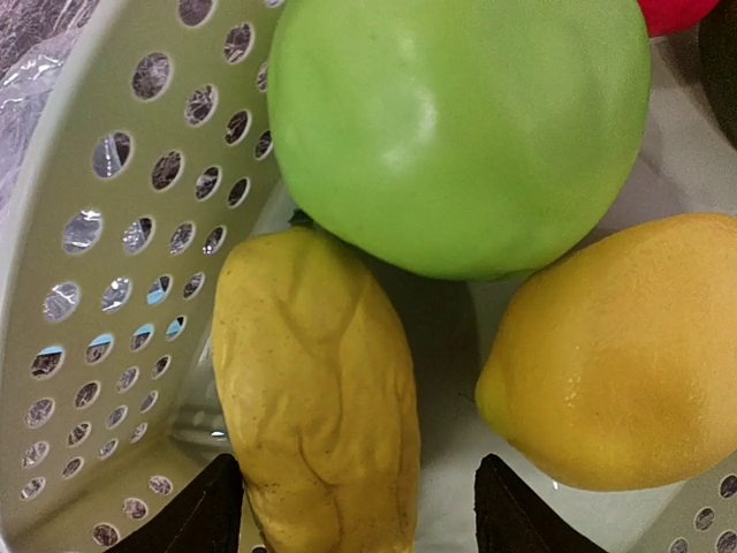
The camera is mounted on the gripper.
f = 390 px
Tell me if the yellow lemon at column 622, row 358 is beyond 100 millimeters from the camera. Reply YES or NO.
NO.
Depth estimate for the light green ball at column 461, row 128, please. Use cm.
I'd say 5.0 centimeters.
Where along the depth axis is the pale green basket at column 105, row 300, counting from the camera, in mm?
73 millimeters or so.
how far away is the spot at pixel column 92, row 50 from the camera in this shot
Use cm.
The camera is 4.2 centimeters from the spot at pixel column 92, row 50.
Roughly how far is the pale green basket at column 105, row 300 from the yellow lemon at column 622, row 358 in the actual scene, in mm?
Looks like 103 millimeters.
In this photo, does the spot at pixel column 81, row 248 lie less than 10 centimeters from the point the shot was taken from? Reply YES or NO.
YES.
